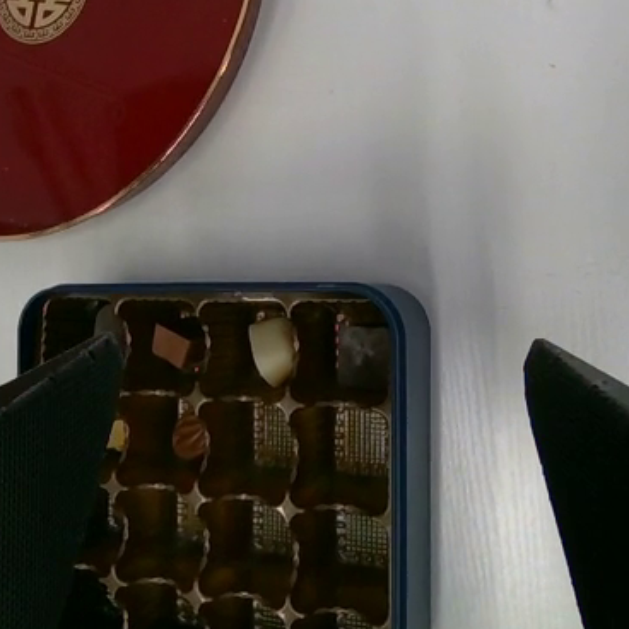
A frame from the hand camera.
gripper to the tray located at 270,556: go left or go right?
Left
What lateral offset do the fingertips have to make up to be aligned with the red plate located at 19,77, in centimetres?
18.0 cm to the left
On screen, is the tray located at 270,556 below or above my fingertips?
Below
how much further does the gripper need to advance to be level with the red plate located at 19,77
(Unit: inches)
~9.8 in
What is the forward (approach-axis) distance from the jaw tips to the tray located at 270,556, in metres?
~0.017 m
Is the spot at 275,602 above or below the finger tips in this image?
Below
